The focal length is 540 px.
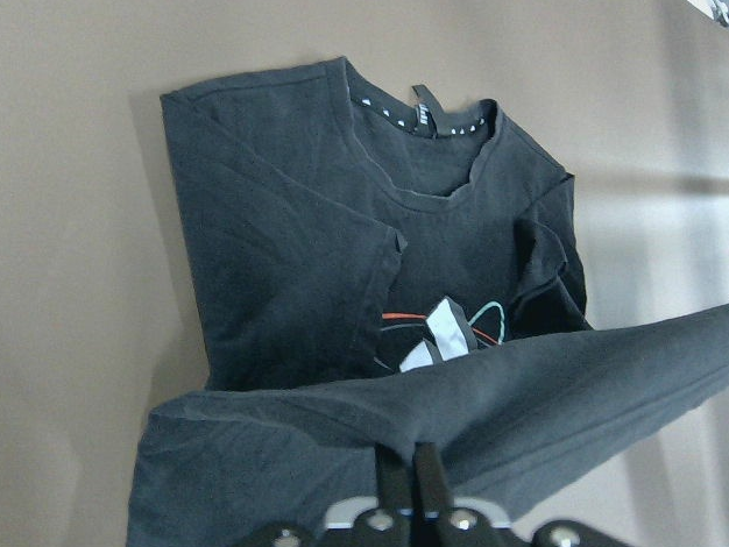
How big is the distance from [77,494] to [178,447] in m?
0.054

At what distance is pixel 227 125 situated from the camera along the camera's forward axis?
0.367 meters

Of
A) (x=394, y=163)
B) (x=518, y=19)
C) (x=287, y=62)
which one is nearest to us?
(x=287, y=62)

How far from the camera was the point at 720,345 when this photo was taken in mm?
235

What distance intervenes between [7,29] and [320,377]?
278mm

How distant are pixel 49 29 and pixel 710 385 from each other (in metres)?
0.387

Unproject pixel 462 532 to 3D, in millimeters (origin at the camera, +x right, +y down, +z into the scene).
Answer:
(19, 50, 103)

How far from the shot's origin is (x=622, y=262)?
696mm

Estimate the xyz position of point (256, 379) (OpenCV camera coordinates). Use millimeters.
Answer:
(-70, 70, 354)

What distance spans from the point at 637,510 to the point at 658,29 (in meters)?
0.810

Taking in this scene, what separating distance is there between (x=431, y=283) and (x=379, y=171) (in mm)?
106

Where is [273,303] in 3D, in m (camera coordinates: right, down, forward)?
(-0.063, 0.020, 0.371)

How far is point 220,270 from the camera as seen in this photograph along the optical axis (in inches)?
13.90

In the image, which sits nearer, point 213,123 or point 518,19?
point 213,123

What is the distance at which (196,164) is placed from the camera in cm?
35.0

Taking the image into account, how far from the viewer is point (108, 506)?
11.29 inches

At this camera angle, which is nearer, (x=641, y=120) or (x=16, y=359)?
(x=16, y=359)

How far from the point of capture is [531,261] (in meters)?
0.546

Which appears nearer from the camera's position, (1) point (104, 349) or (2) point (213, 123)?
(1) point (104, 349)

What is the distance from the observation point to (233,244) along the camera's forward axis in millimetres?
361

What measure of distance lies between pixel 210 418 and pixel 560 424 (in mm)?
163

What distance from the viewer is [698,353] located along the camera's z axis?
230 mm

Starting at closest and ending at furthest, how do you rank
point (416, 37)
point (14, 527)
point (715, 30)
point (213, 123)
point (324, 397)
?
point (324, 397), point (14, 527), point (213, 123), point (416, 37), point (715, 30)
